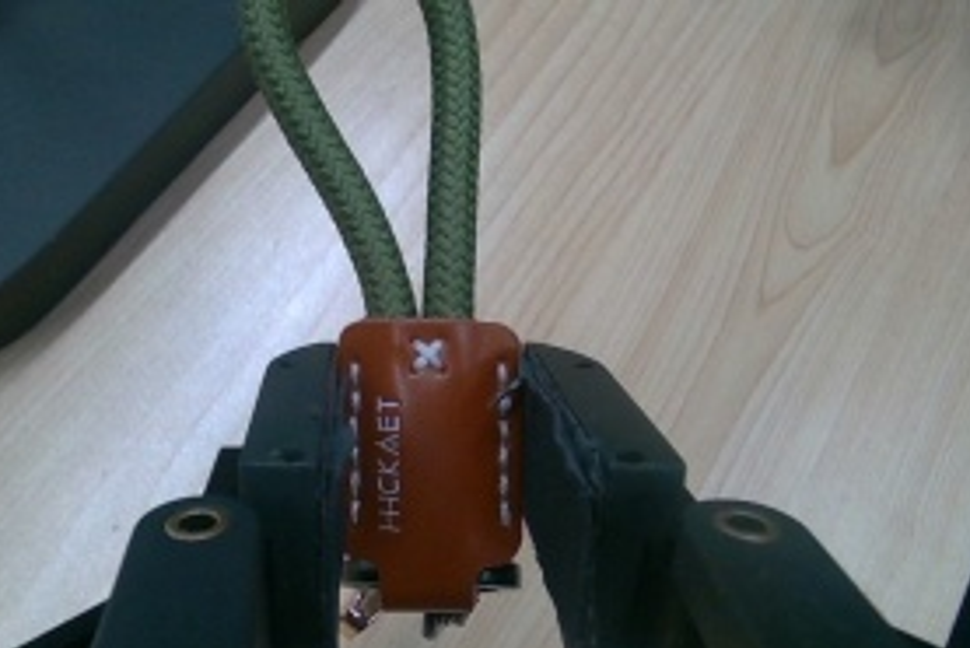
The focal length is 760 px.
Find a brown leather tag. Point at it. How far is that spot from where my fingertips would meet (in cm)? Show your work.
Where the fingertips would meet: at (415, 387), depth ≈ 10.8 cm
Brown leather tag: at (428, 373), depth ≈ 9.3 cm
Forward = object depth - fingertip depth = 9.3 - 10.8 = -1.5 cm
Right of the fingertips ≈ 0.1 cm
Down from the fingertips ≈ -0.1 cm
Straight-line distance = √(forward² + right² + down²) = √((-1.5)² + 0.1² + (-0.1)²) = 1.5 cm
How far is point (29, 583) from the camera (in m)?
0.21
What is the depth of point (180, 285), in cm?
23.6
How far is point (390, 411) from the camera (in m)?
0.09
